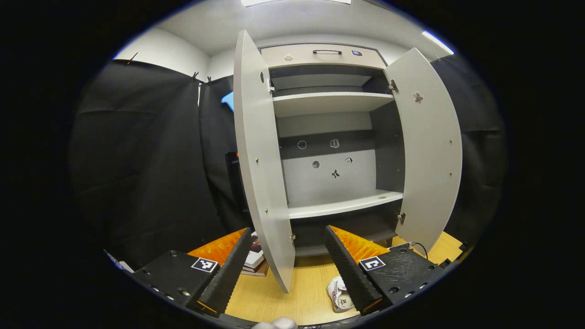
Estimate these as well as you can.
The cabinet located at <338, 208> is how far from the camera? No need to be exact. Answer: 46 centimetres
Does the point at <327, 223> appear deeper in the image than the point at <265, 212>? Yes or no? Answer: yes
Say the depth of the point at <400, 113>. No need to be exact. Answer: 39 centimetres
